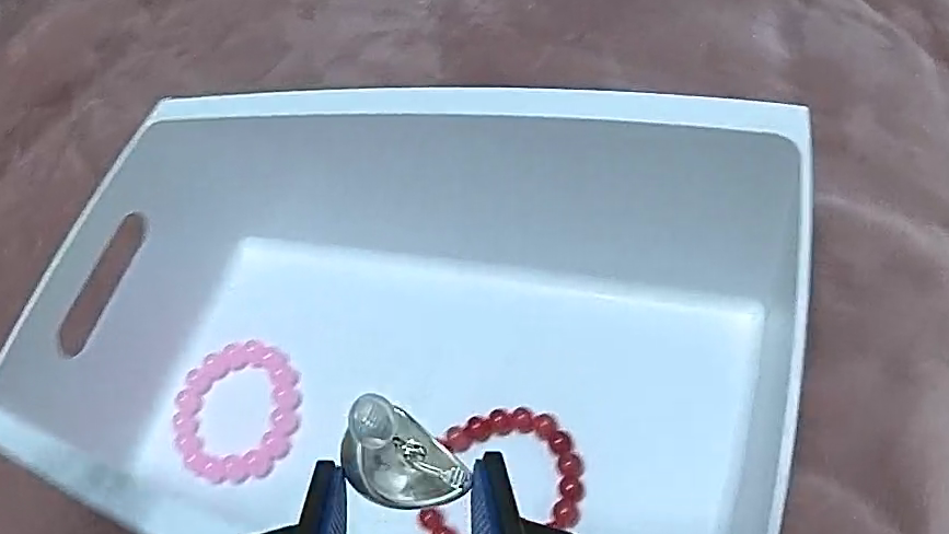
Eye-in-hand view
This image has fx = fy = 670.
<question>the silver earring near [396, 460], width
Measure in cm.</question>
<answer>2 centimeters</answer>
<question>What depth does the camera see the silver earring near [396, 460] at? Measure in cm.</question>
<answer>12 centimeters</answer>
